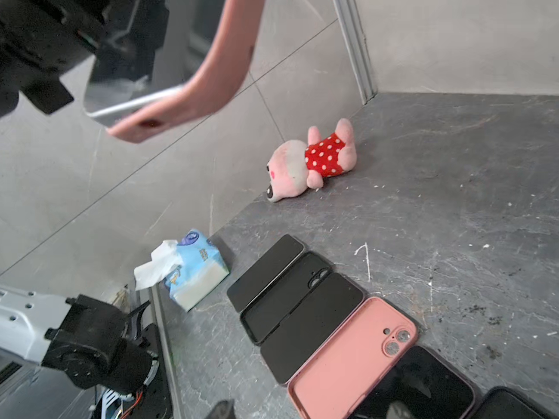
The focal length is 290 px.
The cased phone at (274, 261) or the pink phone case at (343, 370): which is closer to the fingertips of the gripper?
pink phone case

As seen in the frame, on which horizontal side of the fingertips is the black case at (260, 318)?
left

